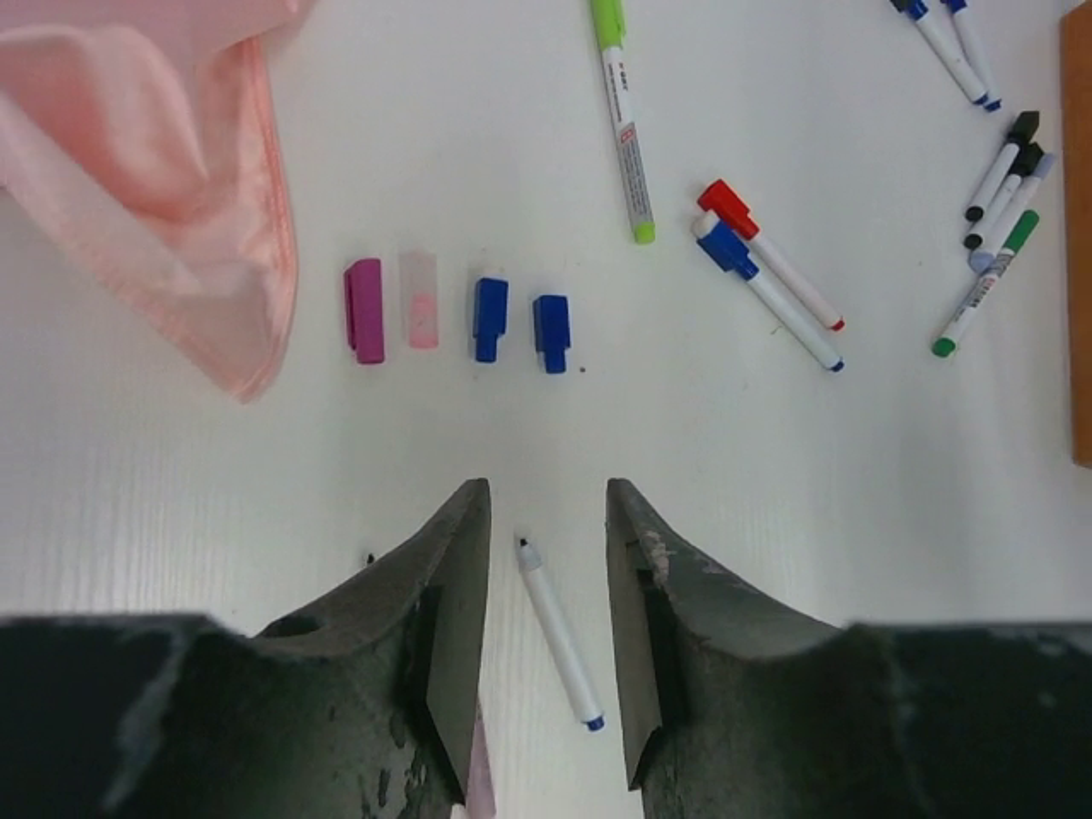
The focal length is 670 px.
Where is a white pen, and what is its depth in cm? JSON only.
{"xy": [551, 618], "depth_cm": 27.8}
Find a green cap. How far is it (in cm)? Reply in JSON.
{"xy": [616, 29], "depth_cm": 33.0}
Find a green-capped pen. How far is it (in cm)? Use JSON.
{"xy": [623, 127], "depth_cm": 32.5}
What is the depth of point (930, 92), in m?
0.430
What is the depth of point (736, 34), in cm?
37.3
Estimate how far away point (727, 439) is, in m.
0.329
